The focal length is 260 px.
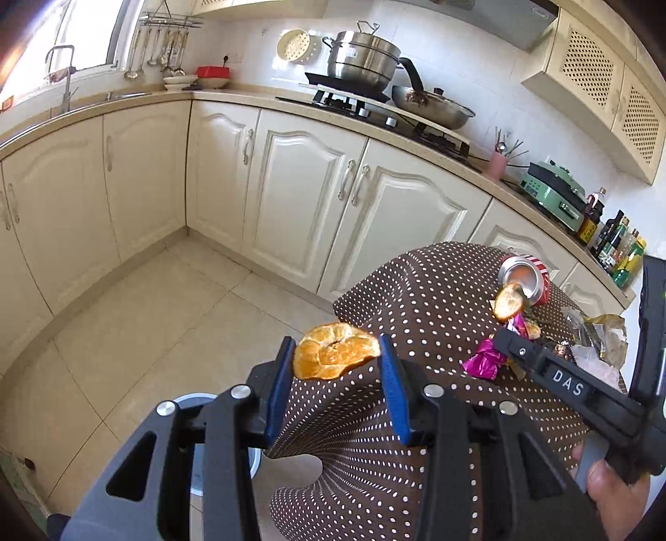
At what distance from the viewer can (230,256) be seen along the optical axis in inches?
47.46

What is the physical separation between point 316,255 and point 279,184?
30.4 cm

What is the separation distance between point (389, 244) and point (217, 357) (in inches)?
28.41

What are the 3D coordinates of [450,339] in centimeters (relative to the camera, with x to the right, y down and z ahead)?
(9.5, 5.1, 19.4)

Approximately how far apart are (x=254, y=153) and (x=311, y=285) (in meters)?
0.581

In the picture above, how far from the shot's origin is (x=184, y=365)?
2.447ft

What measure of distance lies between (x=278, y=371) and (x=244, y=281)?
1121mm

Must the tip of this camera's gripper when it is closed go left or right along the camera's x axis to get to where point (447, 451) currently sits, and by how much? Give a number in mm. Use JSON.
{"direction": "right", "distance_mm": 29}

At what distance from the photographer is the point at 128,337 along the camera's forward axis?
72.4 cm

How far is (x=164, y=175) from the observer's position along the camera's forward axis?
2.918 ft

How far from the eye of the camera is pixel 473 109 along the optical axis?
87.5 cm

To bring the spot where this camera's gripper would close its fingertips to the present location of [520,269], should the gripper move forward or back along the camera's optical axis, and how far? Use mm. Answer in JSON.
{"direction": "forward", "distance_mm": 123}

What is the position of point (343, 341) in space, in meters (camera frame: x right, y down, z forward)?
(0.003, 0.029, 0.116)

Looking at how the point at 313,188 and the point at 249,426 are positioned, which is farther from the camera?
the point at 313,188

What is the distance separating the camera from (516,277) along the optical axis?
0.257 m

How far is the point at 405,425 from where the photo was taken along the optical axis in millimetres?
67

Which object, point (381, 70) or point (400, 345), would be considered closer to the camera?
point (400, 345)

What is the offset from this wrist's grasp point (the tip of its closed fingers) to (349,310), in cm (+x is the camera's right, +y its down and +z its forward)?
(2.5, 2.6, 35.2)

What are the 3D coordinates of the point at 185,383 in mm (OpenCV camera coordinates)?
(-506, 354, 701)

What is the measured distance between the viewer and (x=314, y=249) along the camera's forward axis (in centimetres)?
96.8

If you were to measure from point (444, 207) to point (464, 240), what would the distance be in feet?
0.404

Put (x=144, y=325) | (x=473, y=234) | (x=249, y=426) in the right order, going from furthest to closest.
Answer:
(x=144, y=325) > (x=473, y=234) > (x=249, y=426)

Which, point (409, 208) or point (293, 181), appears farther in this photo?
point (293, 181)

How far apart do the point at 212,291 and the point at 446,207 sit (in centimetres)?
97.2

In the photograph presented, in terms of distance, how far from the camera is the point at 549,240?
1.932ft

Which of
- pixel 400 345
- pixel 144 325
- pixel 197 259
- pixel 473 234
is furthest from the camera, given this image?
pixel 197 259

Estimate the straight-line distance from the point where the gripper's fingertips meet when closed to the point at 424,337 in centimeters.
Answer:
9.3
